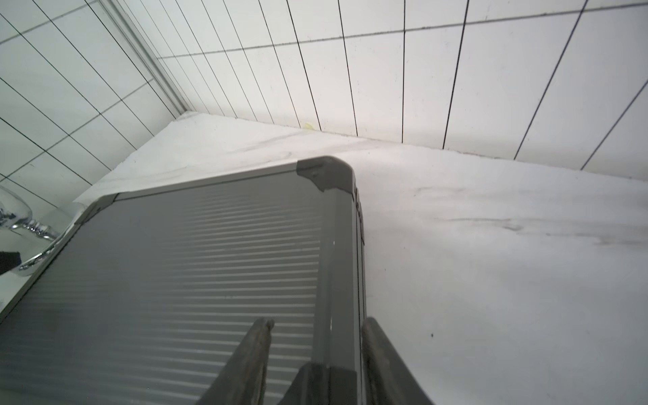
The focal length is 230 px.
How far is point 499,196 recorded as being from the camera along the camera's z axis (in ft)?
0.829

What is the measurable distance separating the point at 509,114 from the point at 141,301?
1.281 ft

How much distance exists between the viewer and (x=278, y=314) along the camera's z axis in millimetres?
151

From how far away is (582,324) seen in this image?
16.9 cm

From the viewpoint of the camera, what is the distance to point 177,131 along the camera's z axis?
2.080ft

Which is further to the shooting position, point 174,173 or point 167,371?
point 174,173

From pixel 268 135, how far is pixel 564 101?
17.08 inches

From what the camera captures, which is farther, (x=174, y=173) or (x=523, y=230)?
(x=174, y=173)

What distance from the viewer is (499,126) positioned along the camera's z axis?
0.844 feet

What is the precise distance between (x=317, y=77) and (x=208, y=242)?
11.03 inches

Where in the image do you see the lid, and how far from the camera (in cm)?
(175, 263), 19.7 cm

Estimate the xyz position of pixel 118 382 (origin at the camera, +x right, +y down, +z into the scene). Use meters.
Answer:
(-0.132, 0.113, 0.150)

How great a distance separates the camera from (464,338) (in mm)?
183

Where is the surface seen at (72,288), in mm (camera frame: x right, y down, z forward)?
(-229, 76, 212)

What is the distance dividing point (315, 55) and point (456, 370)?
0.372 metres

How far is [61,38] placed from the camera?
49.1cm

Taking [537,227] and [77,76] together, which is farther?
[77,76]

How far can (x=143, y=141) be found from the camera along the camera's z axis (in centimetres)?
64.7
